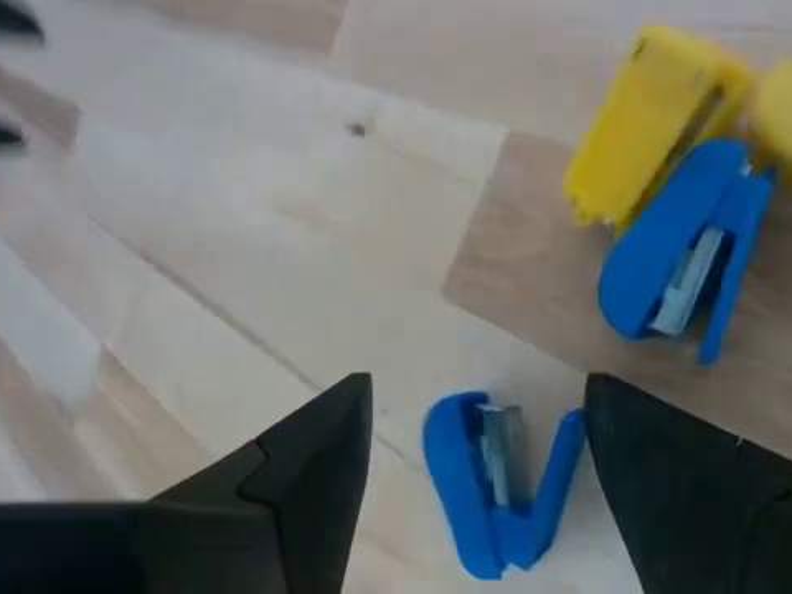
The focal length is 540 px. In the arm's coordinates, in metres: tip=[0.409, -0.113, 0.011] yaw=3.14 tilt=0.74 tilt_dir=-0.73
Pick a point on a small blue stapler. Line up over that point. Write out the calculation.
Small blue stapler: at (499, 479)
Where the gripper would land: (528, 390)
Error right in the picture ≈ -0.004 m
Error up in the picture ≈ -0.019 m
Picture right, in the arm's axes = (cos(yaw), sin(yaw)) = (cos(3.14), sin(3.14)) = (-1.000, 0.002)
Picture up, in the arm's axes = (-sin(yaw), cos(yaw)) = (-0.002, -1.000)
Move = error right × picture right + error up × picture up = -0.004 × (-1.000, 0.002) + (-0.019) × (-0.002, -1.000) = (0.004, 0.019) m
Goal = tip + move = (0.409, -0.113) + (0.004, 0.019) = (0.413, -0.094) m
Distance to move = √(0.004² + 0.019²) = 0.019 m
Lined up before the move (within 0.02 m)? 0.019 < 0.02, so yes
